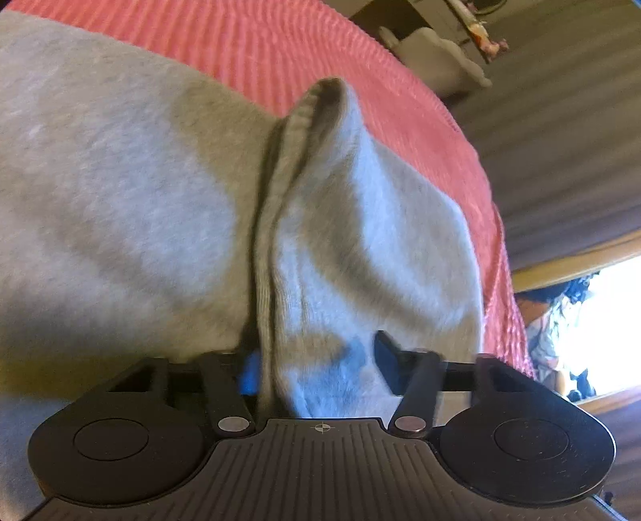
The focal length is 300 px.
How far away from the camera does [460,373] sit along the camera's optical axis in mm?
86

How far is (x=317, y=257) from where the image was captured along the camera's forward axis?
0.143m

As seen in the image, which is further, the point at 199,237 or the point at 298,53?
the point at 298,53

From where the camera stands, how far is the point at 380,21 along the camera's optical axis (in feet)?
3.689

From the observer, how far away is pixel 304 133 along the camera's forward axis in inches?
5.70

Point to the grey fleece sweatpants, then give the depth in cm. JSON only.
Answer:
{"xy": [120, 200], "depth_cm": 9.1}

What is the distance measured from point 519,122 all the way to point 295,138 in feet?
5.484

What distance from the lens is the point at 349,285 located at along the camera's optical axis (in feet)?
0.494

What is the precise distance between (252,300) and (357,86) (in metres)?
0.302

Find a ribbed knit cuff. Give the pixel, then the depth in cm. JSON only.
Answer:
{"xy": [321, 100], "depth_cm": 14.6}

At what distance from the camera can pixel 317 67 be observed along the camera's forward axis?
25.8 centimetres

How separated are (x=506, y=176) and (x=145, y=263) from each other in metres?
1.603

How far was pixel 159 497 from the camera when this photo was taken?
0.036 m

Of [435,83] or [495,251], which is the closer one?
[495,251]

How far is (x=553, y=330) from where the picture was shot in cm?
110.5

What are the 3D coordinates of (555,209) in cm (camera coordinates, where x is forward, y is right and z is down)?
(108.3, 108.4, -25.8)

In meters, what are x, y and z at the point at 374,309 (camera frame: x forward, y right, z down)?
(0.155, 0.027, 0.024)

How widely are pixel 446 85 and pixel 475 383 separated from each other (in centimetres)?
158.3

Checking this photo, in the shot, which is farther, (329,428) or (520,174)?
(520,174)
